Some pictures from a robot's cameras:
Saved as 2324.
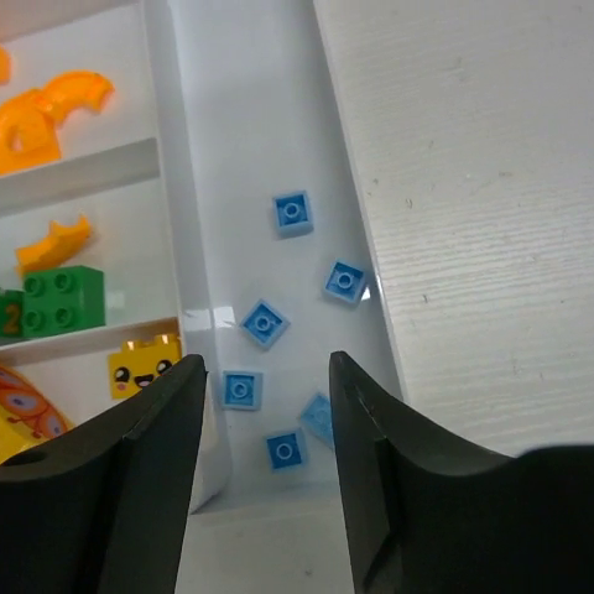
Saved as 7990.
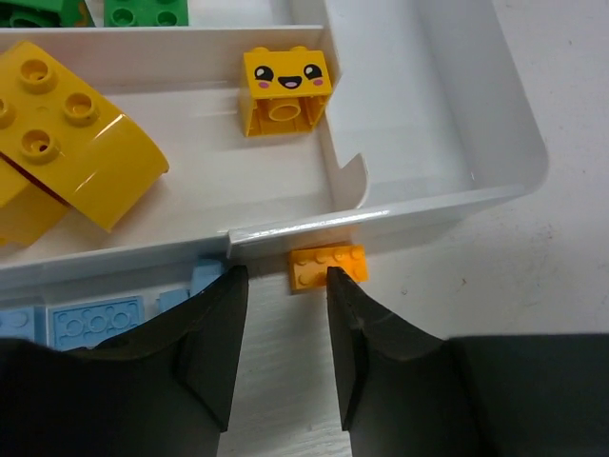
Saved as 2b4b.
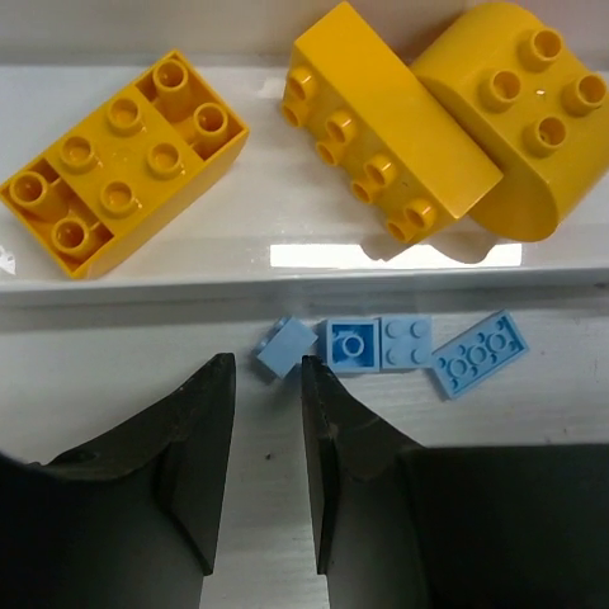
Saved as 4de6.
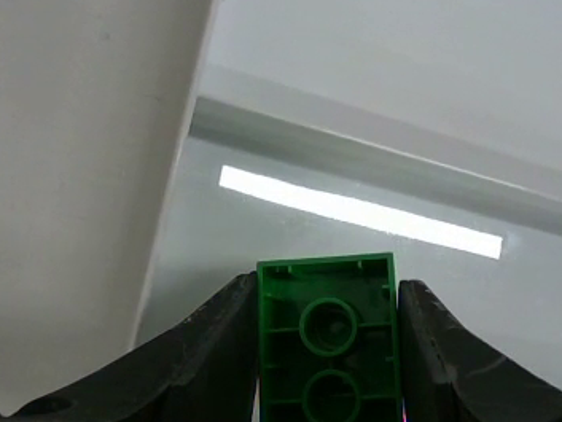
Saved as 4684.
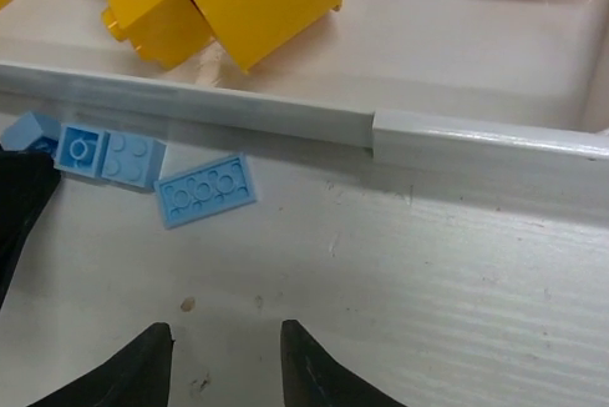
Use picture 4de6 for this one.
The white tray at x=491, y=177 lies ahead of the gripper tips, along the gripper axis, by 0.062 meters.
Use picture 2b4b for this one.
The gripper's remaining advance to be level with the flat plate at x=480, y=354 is 0.009 meters.
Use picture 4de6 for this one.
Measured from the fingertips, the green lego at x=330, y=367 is 0.019 meters away.
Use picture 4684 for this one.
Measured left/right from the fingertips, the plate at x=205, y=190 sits 0.006 meters left.
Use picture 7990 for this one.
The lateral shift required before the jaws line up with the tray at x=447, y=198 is 0.057 meters right.
